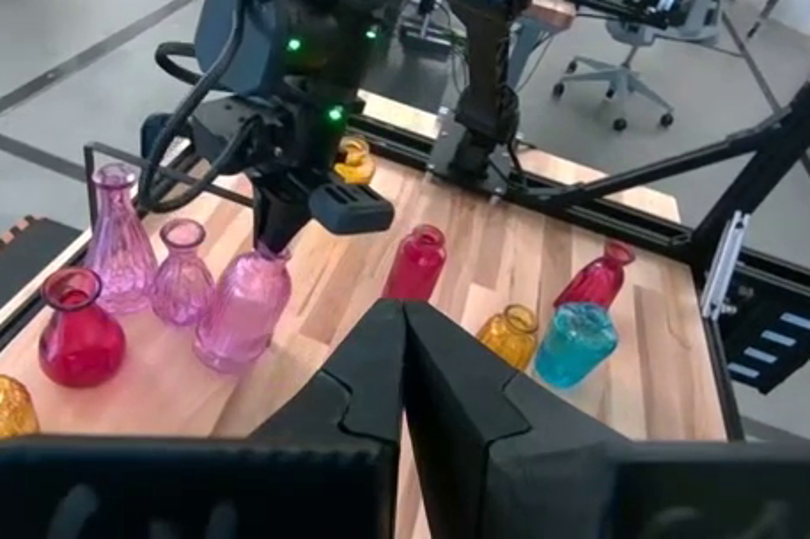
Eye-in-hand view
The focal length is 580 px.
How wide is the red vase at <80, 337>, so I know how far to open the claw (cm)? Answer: 5.9
